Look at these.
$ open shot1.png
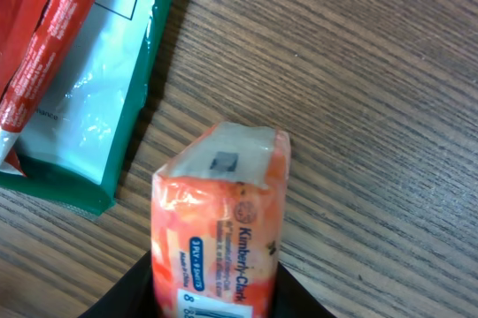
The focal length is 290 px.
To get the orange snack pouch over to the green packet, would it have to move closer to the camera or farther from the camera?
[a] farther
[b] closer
a
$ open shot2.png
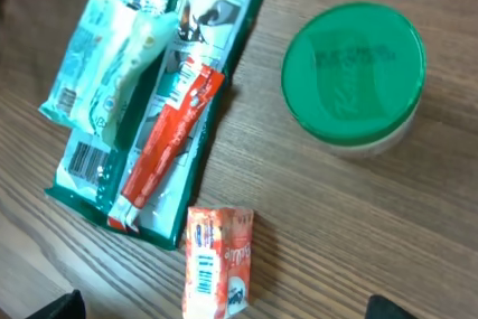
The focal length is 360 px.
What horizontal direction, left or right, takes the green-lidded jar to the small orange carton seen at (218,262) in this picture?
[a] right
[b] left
b
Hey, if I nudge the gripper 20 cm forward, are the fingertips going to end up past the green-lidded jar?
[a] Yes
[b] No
a
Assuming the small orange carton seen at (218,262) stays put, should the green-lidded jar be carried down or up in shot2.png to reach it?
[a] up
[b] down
b
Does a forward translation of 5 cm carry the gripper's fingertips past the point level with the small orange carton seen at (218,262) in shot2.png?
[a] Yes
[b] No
b
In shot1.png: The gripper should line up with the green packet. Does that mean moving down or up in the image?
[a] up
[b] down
a
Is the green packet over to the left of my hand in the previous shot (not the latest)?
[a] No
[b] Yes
b
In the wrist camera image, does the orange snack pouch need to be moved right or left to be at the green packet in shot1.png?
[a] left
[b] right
a
